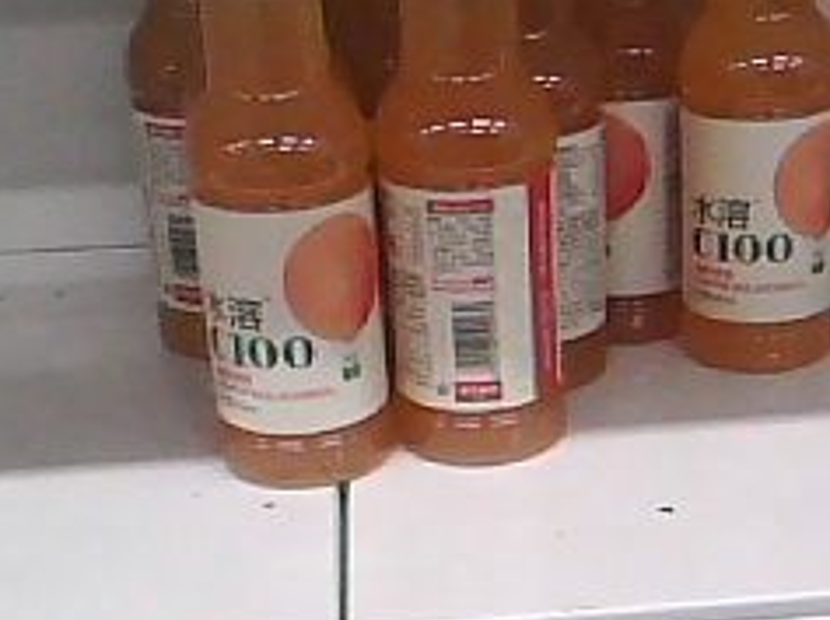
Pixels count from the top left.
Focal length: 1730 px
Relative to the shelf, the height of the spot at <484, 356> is 4.3 cm.
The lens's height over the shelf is 28.8 cm.
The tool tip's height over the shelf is 20.5 cm.
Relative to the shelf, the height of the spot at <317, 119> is 13.0 cm.
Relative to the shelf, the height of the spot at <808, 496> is 0.0 cm.
